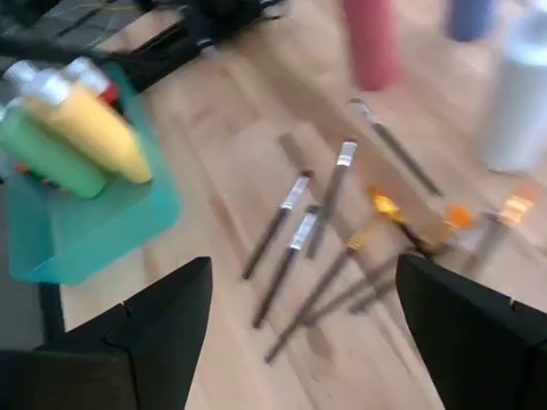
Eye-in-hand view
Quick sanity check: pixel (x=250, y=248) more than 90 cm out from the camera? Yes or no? No.
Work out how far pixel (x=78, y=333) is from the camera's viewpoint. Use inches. 2.5 in.
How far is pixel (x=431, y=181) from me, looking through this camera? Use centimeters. 35.3 cm.
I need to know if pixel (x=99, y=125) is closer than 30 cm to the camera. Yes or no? No.
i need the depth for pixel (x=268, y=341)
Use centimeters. 33.8 cm.
